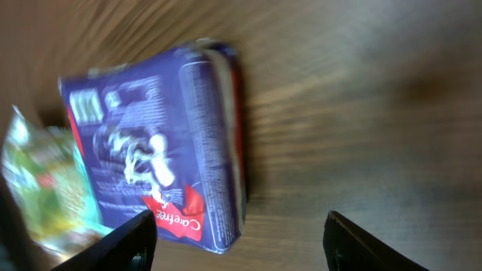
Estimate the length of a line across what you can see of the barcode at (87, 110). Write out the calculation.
Real span ≈ 2.3 cm
Opposite edges: (81, 90), (91, 123)
Apparent span = sqrt((91 - 81)^2 + (123 - 90)^2) = 34 px
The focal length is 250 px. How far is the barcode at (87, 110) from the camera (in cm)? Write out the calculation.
Depth = focal length * real span / apparent span = 250 * 2.3 / 34 = 16.9 cm
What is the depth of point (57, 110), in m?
0.300
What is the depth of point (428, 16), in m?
0.112
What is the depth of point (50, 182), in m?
0.256
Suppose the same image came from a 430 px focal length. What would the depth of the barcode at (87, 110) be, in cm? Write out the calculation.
Depth = focal length * real span / apparent span = 430 * 2.3 / 34 = 29.1 cm
